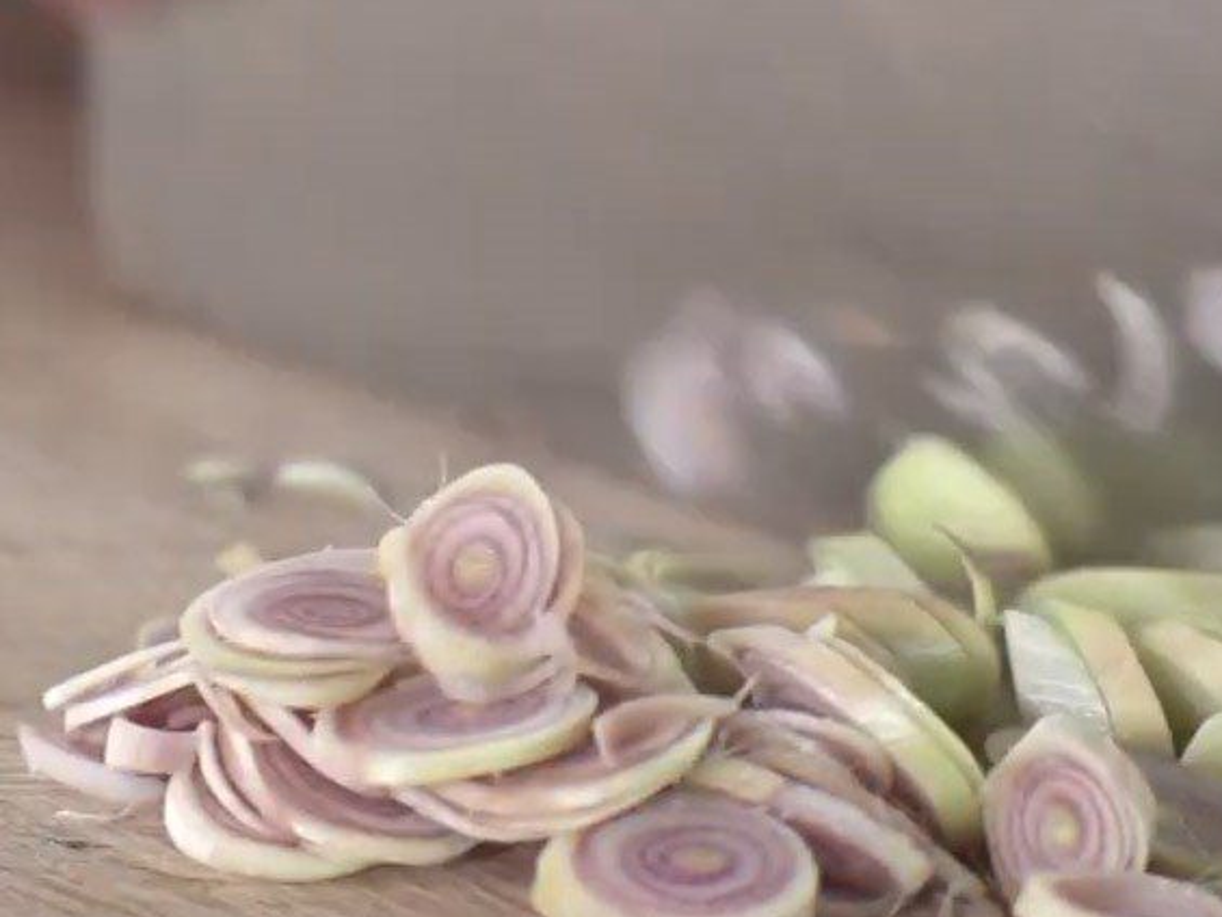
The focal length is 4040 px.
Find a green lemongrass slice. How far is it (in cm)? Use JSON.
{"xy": [883, 632], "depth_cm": 22.6}
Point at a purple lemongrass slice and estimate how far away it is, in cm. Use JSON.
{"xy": [580, 773], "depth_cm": 21.1}
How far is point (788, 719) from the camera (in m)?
0.217
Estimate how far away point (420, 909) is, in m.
0.211
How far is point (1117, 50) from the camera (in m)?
0.230
